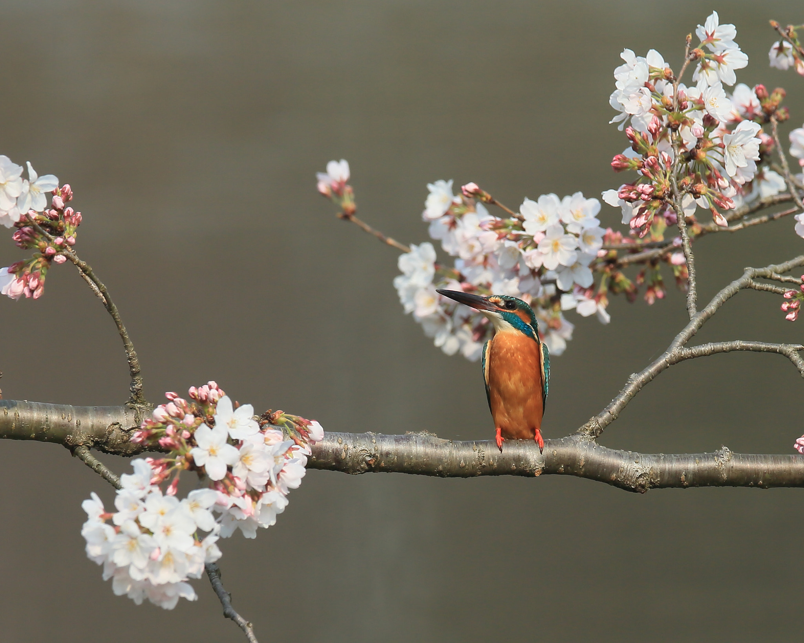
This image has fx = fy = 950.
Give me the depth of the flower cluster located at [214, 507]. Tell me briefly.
Somewhere near 564 mm.
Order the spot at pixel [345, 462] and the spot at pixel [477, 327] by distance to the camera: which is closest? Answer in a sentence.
The spot at pixel [345, 462] is closer to the camera.
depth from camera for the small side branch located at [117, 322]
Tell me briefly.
602 mm or so.
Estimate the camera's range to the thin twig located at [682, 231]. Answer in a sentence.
Its depth is about 687 mm.
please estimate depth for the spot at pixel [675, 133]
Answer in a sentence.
The depth is 702 mm.
